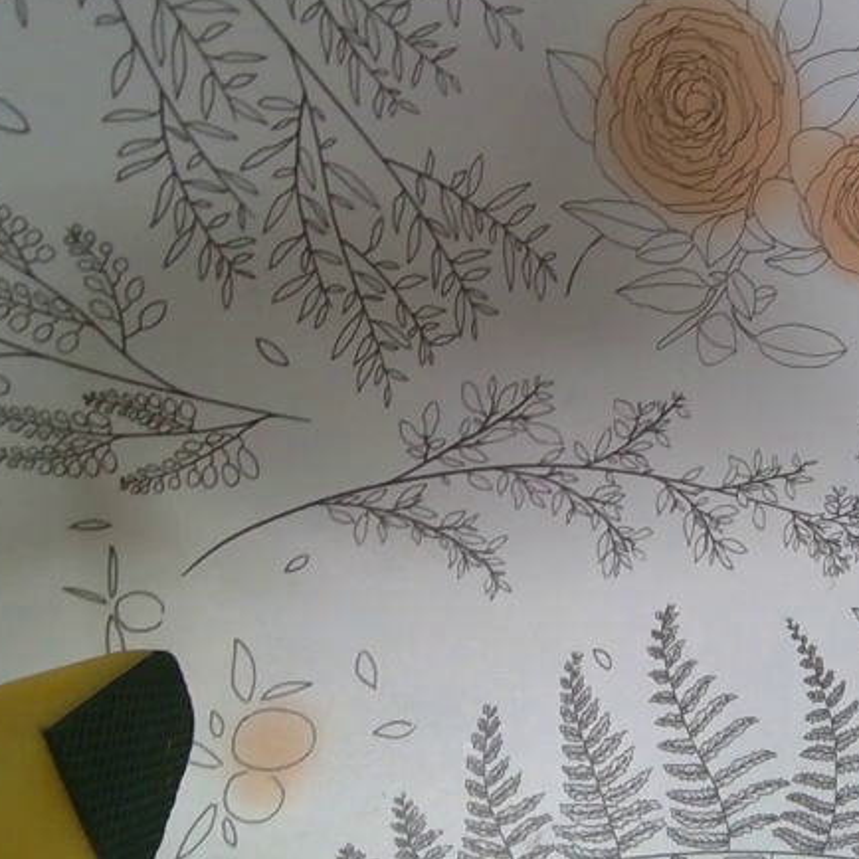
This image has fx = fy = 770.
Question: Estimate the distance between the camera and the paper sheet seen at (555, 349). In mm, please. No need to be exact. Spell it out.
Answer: one hundred thirty-three millimetres

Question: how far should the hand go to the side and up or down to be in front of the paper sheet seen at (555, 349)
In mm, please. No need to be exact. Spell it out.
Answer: left by one millimetre / up by twenty-two millimetres

